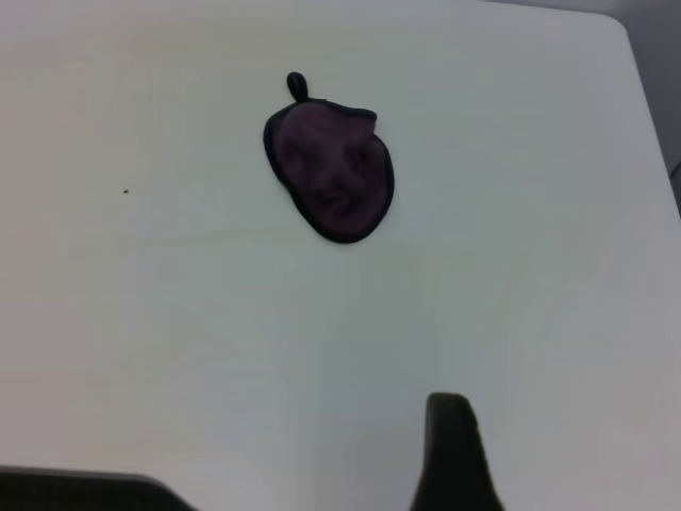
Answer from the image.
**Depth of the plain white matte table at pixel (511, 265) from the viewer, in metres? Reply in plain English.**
About 0.58 meters from the camera.

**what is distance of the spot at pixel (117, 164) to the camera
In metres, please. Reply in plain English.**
It's about 0.59 meters away.

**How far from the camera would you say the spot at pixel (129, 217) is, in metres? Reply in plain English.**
Roughly 0.56 meters.

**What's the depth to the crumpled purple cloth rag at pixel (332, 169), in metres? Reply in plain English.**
Roughly 0.58 meters from the viewpoint.

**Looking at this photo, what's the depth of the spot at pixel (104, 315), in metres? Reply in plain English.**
It's roughly 0.51 meters from the lens.

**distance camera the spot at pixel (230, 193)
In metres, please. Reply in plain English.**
Looks like 0.59 meters.

